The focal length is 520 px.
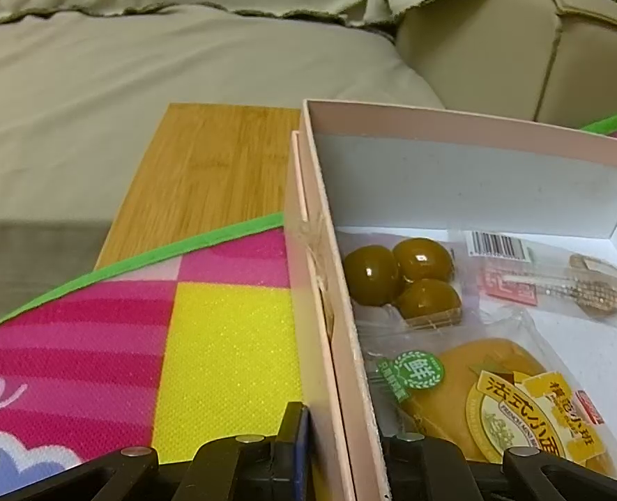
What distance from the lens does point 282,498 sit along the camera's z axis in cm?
9.1

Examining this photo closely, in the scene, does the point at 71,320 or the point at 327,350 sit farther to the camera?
the point at 71,320

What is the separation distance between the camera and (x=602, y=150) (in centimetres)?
23.7

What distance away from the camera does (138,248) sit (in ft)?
0.826

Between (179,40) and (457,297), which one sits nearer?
(457,297)

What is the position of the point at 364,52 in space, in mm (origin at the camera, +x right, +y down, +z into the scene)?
(84, -306, 763)

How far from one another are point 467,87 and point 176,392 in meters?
0.510

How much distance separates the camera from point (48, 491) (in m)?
0.072

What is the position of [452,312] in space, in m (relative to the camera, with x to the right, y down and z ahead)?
(0.058, 0.024, 0.203)

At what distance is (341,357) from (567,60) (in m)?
0.381

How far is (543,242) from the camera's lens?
264 mm

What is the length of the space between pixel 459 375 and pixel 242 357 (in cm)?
8.1

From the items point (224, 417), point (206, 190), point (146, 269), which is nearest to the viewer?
point (224, 417)

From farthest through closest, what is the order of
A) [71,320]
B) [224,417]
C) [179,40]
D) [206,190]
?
[179,40]
[206,190]
[71,320]
[224,417]

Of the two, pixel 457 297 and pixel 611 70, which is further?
pixel 611 70

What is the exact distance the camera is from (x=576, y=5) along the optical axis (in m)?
0.359

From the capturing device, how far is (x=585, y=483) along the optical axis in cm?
7.0

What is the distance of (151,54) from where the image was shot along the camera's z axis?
0.651 m

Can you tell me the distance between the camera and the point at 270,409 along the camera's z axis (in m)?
0.178

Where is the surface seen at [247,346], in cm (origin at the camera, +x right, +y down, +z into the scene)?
(-2.3, 3.7, 19.8)

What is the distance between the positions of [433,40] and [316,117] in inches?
20.79

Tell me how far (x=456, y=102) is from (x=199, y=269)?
0.469 m

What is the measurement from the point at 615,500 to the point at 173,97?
1.882 ft
